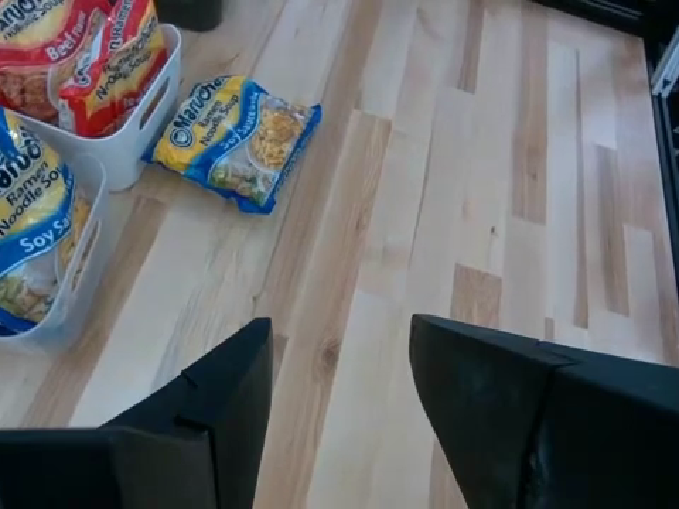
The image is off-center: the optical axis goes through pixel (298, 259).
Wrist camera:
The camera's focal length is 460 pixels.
Taking the camera as the origin, where is the blue-trimmed crinkly plastic noodle packet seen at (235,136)? Express it as x, y, z in cm along x right, y down, z forward. [-5.6, -11.0, 41.0]
